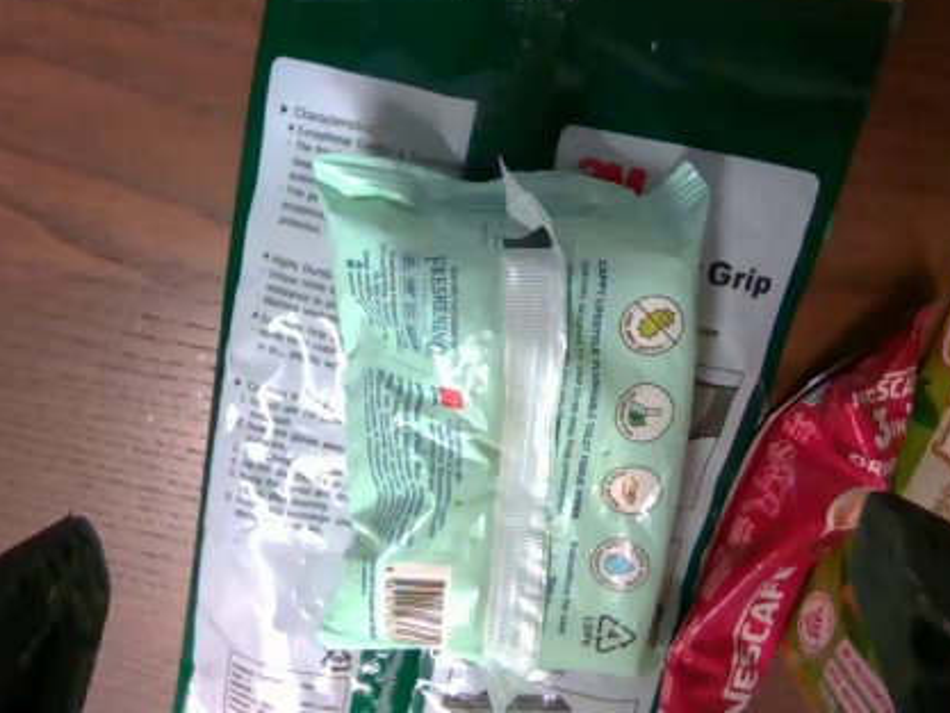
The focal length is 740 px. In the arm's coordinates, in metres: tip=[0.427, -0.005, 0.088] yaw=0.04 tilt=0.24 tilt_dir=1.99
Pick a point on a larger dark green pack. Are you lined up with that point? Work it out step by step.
Larger dark green pack: pixel (588, 42)
Going straight down, the gripper lands at: (489, 411)
Offset right in the picture ≈ 0.020 m
Offset up in the picture ≈ 0.076 m
Picture right, in the arm's axes = (cos(yaw), sin(yaw)) = (cos(0.04), sin(0.04)) = (0.999, 0.040)
Picture up, in the arm's axes = (-sin(yaw), cos(yaw)) = (-0.040, 0.999)
Move = offset right × picture right + offset up × picture up = 0.020 × (0.999, 0.040) + 0.076 × (-0.040, 0.999) = (0.017, 0.077) m
Goal = tip + move = (0.427, -0.005) + (0.017, 0.077) = (0.444, 0.072) m
Length of the move = √(0.017² + 0.077²) = 0.079 m
Lined up (within 0.02 m)? 0.079 ≥ 0.02, so no
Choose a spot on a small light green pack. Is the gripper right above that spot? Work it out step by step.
Small light green pack: pixel (518, 279)
Going straight down, the gripper lands at: (489, 411)
Offset right in the picture ≈ 0.006 m
Offset up in the picture ≈ 0.028 m
Picture right, in the arm's axes = (cos(yaw), sin(yaw)) = (cos(0.04), sin(0.04)) = (0.999, 0.040)
Picture up, in the arm's axes = (-sin(yaw), cos(yaw)) = (-0.040, 0.999)
Move = offset right × picture right + offset up × picture up = 0.006 × (0.999, 0.040) + 0.028 × (-0.040, 0.999) = (0.005, 0.028) m
Goal = tip + move = (0.427, -0.005) + (0.005, 0.028) = (0.432, 0.023) m
Length of the move = √(0.005² + 0.028²) = 0.028 m
Lined up (within 0.02 m)? 0.028 ≥ 0.02, so no
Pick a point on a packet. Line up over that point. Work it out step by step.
Packet: pixel (825, 447)
Going straight down, the gripper lands at: (489, 411)
Offset right in the picture ≈ 0.077 m
Offset up in the picture ≈ -0.015 m
Picture right, in the arm's axes = (cos(yaw), sin(yaw)) = (cos(0.04), sin(0.04)) = (0.999, 0.040)
Picture up, in the arm's axes = (-sin(yaw), cos(yaw)) = (-0.040, 0.999)
Move = offset right × picture right + offset up × picture up = 0.077 × (0.999, 0.040) + (-0.015) × (-0.040, 0.999) = (0.078, -0.012) m
Goal = tip + move = (0.427, -0.005) + (0.078, -0.012) = (0.505, -0.017) m
Length of the move = √(0.078² + (-0.012)²) = 0.079 m
Lined up before the move (within 0.02 m)? 0.079 ≥ 0.02, so no
